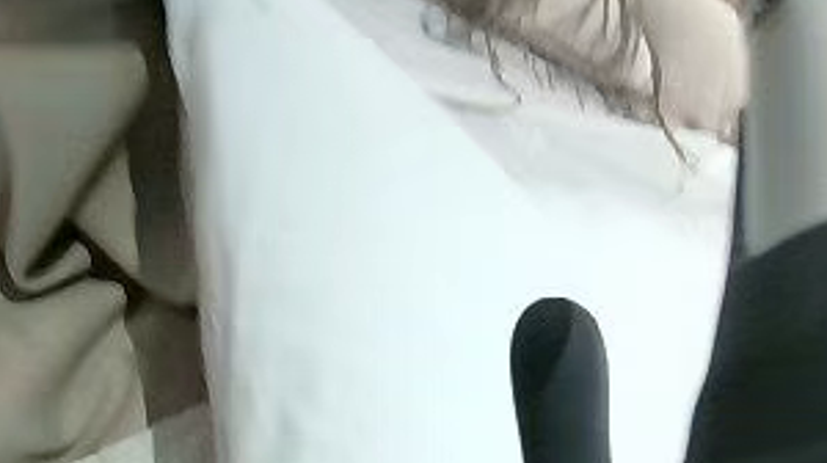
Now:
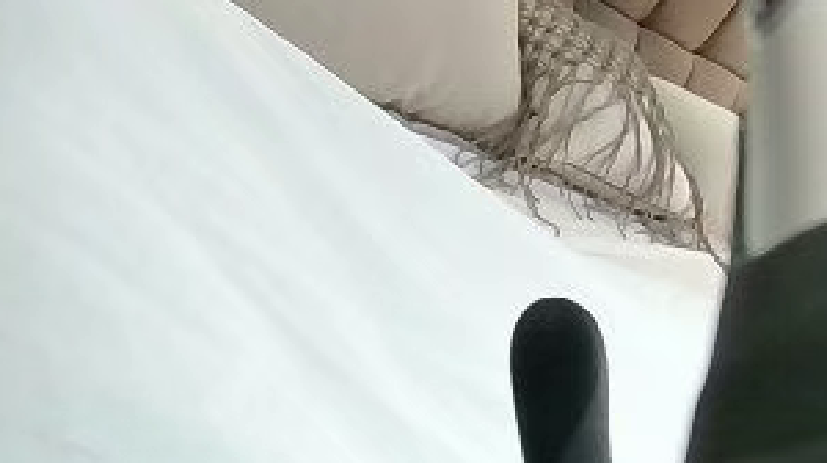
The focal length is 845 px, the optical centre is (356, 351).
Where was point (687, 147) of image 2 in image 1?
[653, 18]
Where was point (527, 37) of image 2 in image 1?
out of view
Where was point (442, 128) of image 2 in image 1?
out of view
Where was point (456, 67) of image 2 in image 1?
out of view
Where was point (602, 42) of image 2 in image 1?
out of view
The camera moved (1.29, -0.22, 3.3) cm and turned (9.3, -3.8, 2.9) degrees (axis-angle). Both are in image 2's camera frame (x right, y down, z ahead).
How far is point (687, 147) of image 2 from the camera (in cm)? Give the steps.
In image 1: (653, 18)
Lens distortion: small
Corrected for the turn = (653, 18) rotated by (-9.3, 3.8, -2.9) degrees = (687, 147)
Parallax in x = 687 − 687 = 0 px, too small to triangulate
Depth by eye ≈ 131.1 cm
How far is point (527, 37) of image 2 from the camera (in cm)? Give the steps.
In image 1: out of view, so can't triangulate
Depth by eye ≈ 120.1 cm
